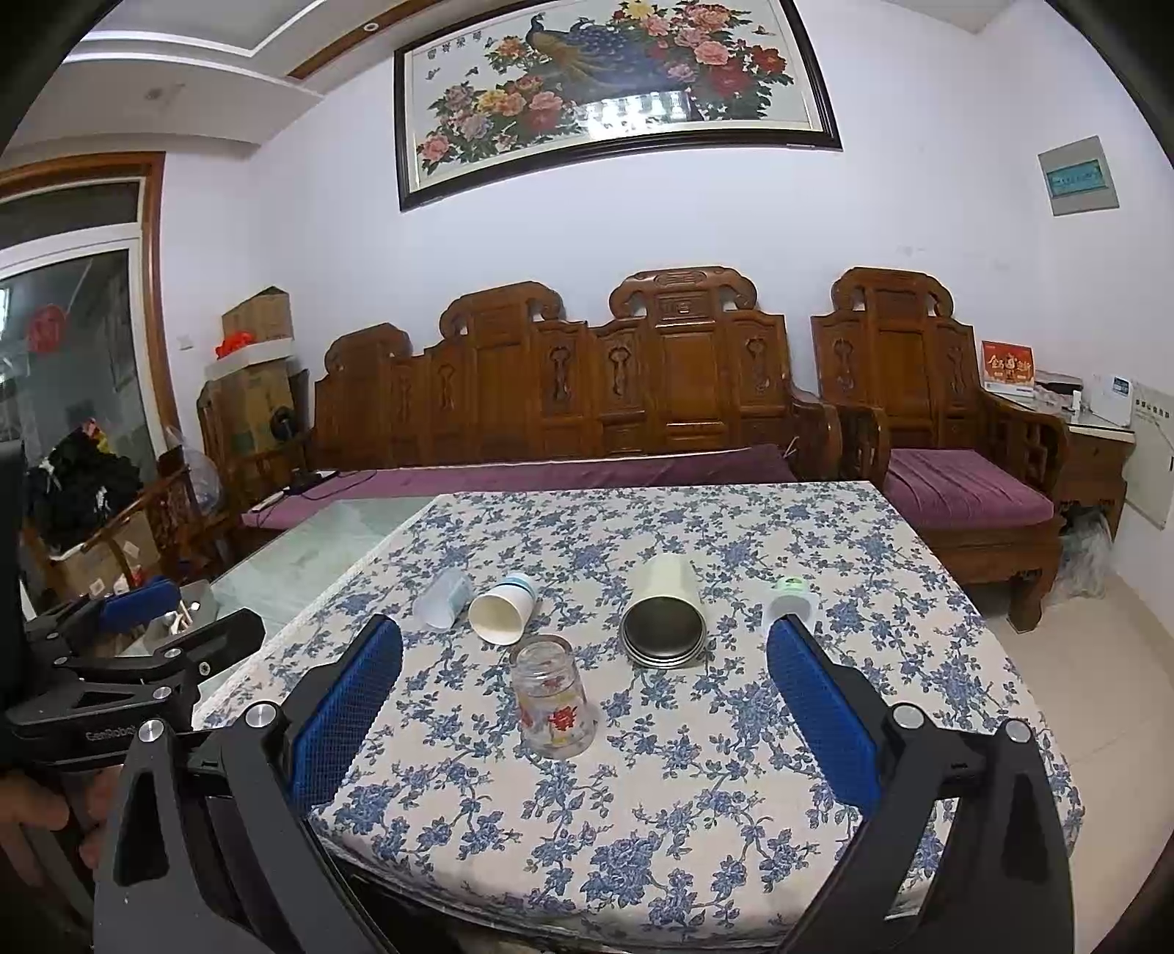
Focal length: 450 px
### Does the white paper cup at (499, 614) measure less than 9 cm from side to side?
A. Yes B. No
A

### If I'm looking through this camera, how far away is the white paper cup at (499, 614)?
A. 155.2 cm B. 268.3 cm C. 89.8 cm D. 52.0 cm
D

